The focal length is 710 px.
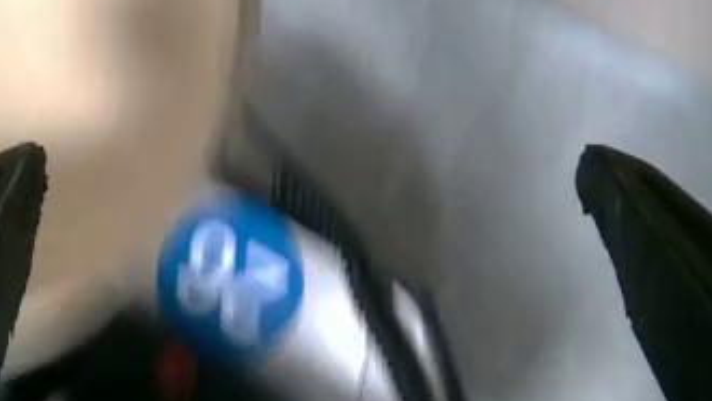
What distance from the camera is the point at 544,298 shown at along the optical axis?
66.4cm

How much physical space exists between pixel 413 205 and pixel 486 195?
0.066 metres

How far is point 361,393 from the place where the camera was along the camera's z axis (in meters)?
0.451

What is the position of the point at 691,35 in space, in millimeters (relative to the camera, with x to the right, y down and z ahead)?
(236, -118, 533)

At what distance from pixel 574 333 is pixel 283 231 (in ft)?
1.099

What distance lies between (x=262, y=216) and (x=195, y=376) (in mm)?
118

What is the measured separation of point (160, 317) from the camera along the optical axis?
0.466 meters

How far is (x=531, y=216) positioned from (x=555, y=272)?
54mm

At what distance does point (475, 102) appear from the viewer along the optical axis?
0.659 meters

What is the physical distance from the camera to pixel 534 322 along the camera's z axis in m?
0.666

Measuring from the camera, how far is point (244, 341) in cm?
45.9

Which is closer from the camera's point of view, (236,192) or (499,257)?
(236,192)

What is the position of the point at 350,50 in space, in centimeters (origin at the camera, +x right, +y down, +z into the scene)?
(-0.7, -14.1, 66.6)

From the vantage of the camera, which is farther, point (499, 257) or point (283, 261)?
point (499, 257)

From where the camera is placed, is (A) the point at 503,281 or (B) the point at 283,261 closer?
(B) the point at 283,261

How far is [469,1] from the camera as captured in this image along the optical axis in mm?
657

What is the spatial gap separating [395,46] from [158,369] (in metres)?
0.365

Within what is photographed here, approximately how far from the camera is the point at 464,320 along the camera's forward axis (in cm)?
67.0

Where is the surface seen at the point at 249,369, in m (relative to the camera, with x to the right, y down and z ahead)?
(-0.071, 0.111, 0.461)

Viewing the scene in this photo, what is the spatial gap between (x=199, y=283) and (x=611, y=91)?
40.7 cm

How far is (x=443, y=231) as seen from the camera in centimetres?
67.0
